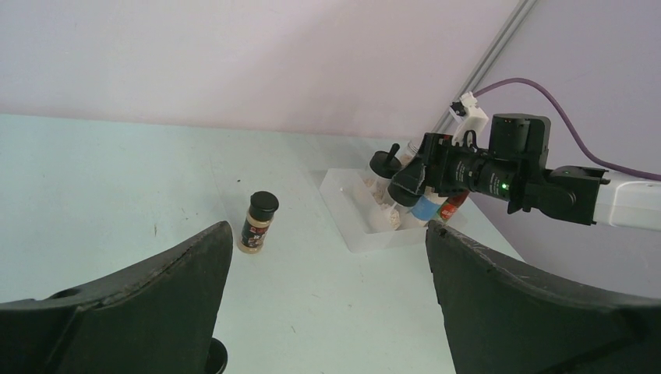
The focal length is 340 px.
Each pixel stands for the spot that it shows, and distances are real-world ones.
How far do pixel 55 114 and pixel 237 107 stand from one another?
31.8cm

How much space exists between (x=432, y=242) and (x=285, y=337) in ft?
1.239

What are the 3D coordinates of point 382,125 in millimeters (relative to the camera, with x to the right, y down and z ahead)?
(143, -181, 954)

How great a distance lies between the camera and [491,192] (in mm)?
472

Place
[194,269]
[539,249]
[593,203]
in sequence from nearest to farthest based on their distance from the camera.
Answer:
[194,269] → [593,203] → [539,249]

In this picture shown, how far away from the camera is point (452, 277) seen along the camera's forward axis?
0.382 ft

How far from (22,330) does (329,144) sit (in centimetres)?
81.6

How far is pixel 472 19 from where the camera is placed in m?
0.817

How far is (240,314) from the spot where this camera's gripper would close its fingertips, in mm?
363

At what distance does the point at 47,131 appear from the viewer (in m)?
0.550

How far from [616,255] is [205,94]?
0.935 m

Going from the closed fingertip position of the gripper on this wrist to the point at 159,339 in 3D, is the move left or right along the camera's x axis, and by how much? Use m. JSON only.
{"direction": "left", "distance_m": 0.043}

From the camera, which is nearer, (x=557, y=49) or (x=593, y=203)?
(x=593, y=203)

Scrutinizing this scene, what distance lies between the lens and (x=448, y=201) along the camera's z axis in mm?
700

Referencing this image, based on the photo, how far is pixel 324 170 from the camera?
2.519ft

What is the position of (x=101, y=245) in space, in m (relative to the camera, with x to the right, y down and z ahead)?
(-0.313, 0.077, 0.450)

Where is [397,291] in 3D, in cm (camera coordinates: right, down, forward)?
(11.4, 18.2, 58.9)

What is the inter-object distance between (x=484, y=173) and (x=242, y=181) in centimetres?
42.1

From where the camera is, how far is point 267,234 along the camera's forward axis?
57.2 centimetres

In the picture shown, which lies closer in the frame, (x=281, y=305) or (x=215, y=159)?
(x=281, y=305)

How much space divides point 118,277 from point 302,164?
0.671 meters

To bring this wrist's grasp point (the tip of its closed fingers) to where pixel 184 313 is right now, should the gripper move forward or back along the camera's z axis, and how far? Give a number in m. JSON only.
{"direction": "back", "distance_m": 0.050}

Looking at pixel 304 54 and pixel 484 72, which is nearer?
pixel 304 54

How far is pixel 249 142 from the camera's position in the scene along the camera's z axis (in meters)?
0.737

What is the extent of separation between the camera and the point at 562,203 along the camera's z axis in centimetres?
39.5

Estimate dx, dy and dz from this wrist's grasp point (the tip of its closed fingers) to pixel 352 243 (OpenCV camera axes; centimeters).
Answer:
(3.9, 8.3, 46.5)

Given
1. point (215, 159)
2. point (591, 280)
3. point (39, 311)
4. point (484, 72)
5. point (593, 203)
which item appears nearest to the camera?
point (39, 311)
